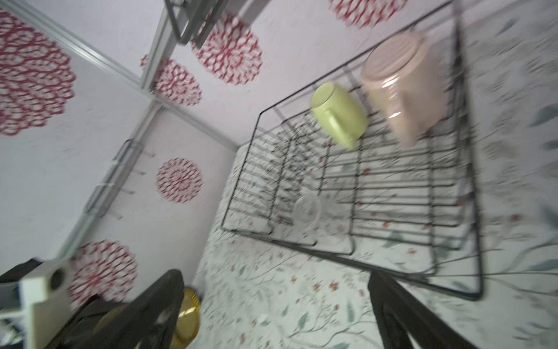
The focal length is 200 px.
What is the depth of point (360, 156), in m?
0.402
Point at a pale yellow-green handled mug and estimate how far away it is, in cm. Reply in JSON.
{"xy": [340, 114], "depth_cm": 35.0}
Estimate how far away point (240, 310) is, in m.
0.469
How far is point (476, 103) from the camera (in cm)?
29.2
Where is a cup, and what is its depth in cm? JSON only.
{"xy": [402, 83], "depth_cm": 24.6}
